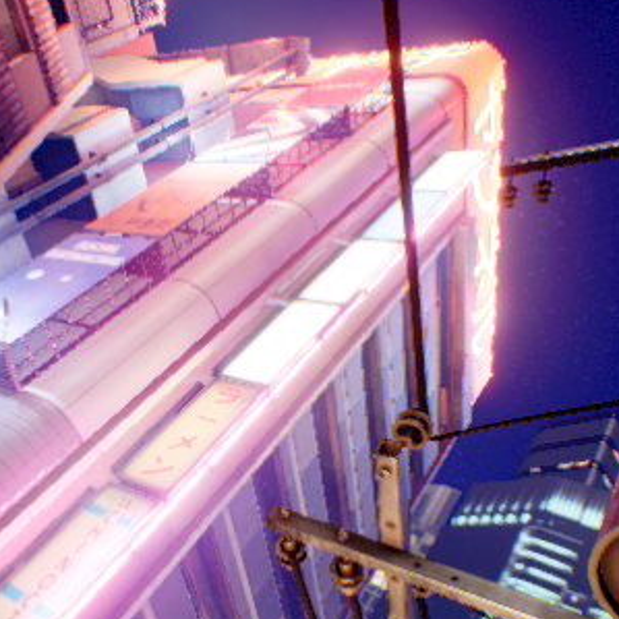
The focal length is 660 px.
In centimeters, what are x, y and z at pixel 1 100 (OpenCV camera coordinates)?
(-533, -356, 1119)

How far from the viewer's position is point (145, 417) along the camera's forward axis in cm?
1299

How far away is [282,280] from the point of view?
1636cm

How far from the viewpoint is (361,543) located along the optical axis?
8.88 ft

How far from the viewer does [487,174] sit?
2970 centimetres

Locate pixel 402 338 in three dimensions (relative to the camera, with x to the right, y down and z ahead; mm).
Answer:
(3385, 1281, 26778)

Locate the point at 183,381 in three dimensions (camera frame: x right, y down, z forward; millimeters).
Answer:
(-2768, 1584, 13937)

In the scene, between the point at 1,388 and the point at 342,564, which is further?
the point at 1,388

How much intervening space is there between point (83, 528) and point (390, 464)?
9.82 metres

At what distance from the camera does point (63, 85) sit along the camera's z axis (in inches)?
588

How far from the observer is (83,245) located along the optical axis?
15047mm

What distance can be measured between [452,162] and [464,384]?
11.1m

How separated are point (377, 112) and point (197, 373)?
12758 millimetres

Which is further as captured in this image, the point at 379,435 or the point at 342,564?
the point at 379,435

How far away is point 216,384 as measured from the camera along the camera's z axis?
46.3 ft

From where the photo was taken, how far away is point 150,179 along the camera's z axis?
2174 centimetres

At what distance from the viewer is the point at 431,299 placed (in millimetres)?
26340

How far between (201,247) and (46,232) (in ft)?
19.3

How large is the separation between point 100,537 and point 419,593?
28.9 ft

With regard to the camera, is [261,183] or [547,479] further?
[547,479]

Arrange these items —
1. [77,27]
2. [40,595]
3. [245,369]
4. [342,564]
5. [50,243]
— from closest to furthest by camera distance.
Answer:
[342,564]
[40,595]
[245,369]
[77,27]
[50,243]

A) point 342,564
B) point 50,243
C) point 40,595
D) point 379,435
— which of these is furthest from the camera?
point 379,435

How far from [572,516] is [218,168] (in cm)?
6954
